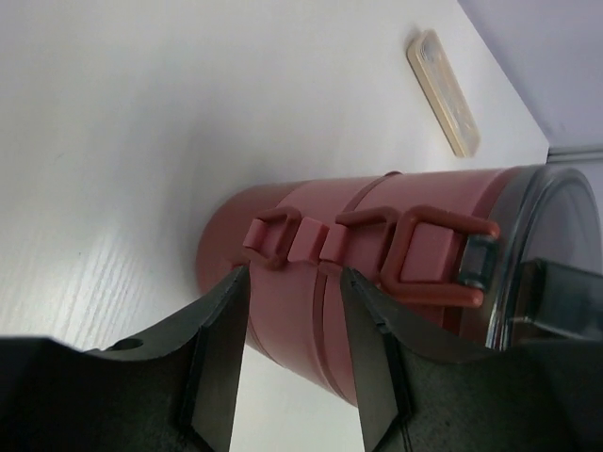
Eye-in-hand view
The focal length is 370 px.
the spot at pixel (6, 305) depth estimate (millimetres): 230
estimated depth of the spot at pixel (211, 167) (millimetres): 315
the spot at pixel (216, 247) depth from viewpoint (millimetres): 286
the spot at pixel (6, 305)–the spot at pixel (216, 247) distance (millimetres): 137
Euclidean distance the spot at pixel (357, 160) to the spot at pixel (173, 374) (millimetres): 396
